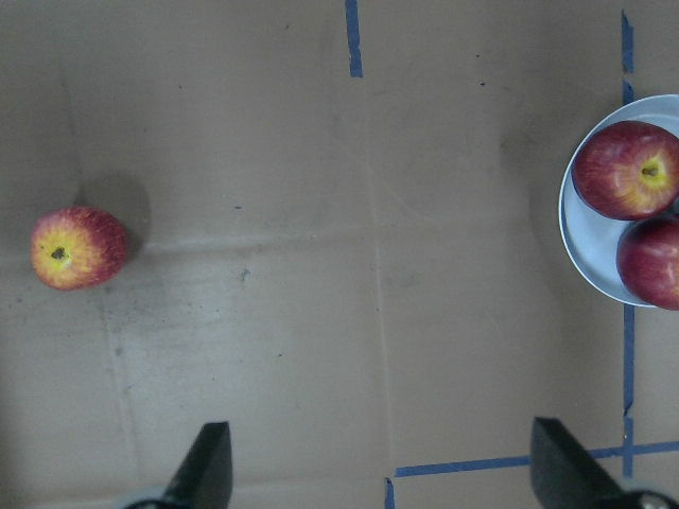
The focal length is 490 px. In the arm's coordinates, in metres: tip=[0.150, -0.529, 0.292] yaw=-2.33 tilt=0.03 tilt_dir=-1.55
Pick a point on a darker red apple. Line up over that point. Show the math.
Darker red apple: pixel (647, 260)
Where the gripper would land: (350, 293)
Error right in the image ≈ 0.241 m
Error up in the image ≈ 0.028 m
Image right, in the arm's axes = (cos(yaw), sin(yaw)) = (cos(-2.33), sin(-2.33)) = (-0.688, -0.725)
Image up, in the arm's axes = (-sin(yaw), cos(yaw)) = (0.725, -0.688)
Move = error right * image right + error up * image up = 0.241 * (-0.688, -0.725) + 0.028 * (0.725, -0.688) = (-0.146, -0.194) m
Goal = tip + move = (0.150, -0.529) + (-0.146, -0.194) = (0.004, -0.723) m
Distance to move = sqrt((-0.146)^2 + (-0.194)^2) = 0.243 m
Already lined up (within 0.02 m)? 0.243 >= 0.02, so no
